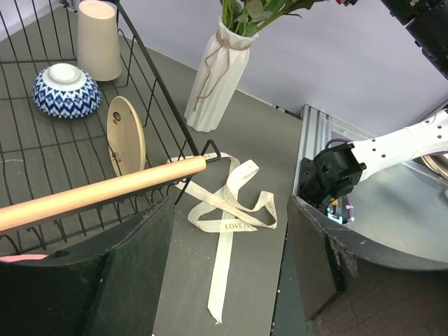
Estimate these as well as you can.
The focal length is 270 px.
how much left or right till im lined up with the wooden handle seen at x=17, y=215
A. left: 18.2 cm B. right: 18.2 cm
A.
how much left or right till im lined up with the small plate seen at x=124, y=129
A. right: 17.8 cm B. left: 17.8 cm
B.
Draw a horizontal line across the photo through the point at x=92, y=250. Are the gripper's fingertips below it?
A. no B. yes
A.
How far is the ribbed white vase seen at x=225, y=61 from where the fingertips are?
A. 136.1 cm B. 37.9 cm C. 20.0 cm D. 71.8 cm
B.
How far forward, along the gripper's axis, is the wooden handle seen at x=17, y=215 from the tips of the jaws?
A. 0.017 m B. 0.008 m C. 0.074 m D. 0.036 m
D.
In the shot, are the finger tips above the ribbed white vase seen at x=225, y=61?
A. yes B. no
B.
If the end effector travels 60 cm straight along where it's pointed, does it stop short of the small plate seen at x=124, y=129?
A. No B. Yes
A.
